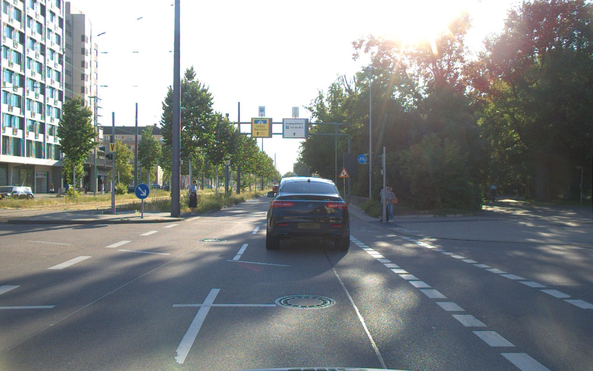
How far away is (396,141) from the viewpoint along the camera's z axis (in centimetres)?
3429

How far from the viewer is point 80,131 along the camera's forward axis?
38956 mm

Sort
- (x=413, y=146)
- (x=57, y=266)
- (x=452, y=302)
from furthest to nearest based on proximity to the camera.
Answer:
(x=413, y=146) → (x=57, y=266) → (x=452, y=302)

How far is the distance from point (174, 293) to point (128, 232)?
893cm

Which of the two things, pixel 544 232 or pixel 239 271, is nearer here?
pixel 239 271

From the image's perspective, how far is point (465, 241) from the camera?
14685 mm

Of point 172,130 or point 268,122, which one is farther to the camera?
point 268,122

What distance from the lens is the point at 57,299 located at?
6.44 m

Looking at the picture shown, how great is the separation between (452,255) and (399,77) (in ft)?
114

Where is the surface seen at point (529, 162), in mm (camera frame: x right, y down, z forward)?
(23283, -1958, 50960)

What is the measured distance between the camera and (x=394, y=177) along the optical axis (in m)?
29.0

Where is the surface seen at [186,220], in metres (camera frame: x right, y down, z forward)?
(-4.80, 1.53, 20.88)

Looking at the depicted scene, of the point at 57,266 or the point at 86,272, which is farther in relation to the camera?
the point at 57,266

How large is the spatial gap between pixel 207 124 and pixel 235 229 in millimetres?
12375

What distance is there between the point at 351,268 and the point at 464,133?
82.6ft

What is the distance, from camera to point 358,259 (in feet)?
34.5

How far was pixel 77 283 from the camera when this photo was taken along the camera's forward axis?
747cm

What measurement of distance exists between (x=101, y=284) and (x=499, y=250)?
931 centimetres

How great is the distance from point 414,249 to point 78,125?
113 feet

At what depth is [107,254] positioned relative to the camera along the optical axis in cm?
1051

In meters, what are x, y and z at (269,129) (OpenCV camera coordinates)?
(-2.87, -4.48, 44.38)

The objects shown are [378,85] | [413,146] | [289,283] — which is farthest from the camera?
[378,85]

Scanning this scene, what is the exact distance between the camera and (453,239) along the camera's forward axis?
605 inches
